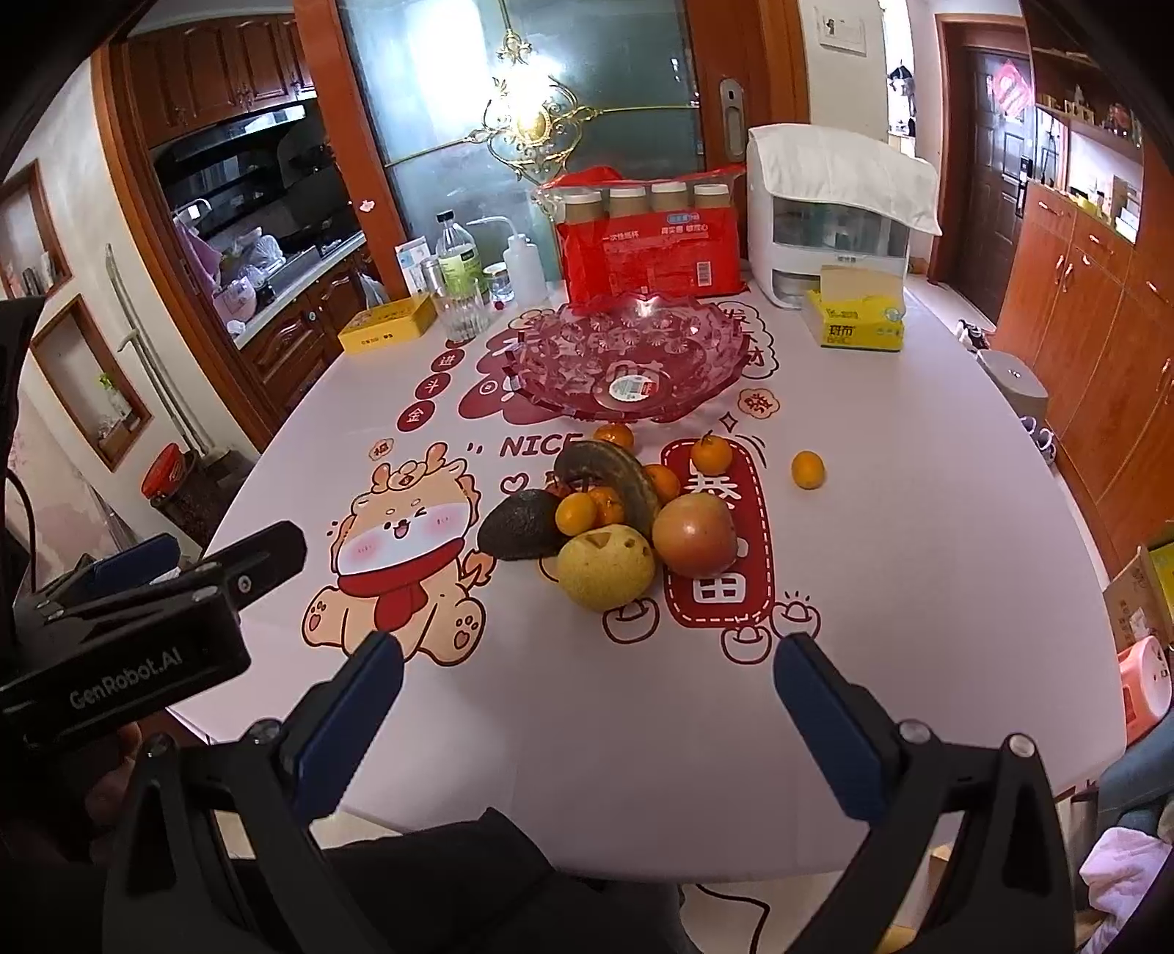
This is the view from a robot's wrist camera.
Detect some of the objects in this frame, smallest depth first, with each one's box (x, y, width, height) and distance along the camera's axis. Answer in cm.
small orange citrus fruit: [555, 492, 42, 45], 35.6 cm
dark green avocado: [478, 489, 90, 72], 36.9 cm
small orange citrus fruit: [588, 486, 37, 42], 37.2 cm
small orange citrus fruit: [791, 451, 35, 38], 38.1 cm
small orange citrus fruit: [644, 464, 37, 40], 38.7 cm
small orange citrus fruit: [690, 433, 43, 43], 40.4 cm
small orange citrus fruit: [593, 423, 42, 28], 43.5 cm
white countertop appliance: [748, 124, 193, 184], 43.6 cm
yellow box: [805, 291, 99, 61], 48.9 cm
pink glass fruit bowl: [507, 294, 242, 127], 57.0 cm
red plastic package: [540, 165, 205, 139], 59.9 cm
clear drinking glass: [434, 296, 60, 49], 67.1 cm
white pump bottle: [467, 216, 82, 93], 67.3 cm
clear plastic bottle: [435, 210, 49, 88], 68.9 cm
yellow box: [338, 294, 98, 60], 71.2 cm

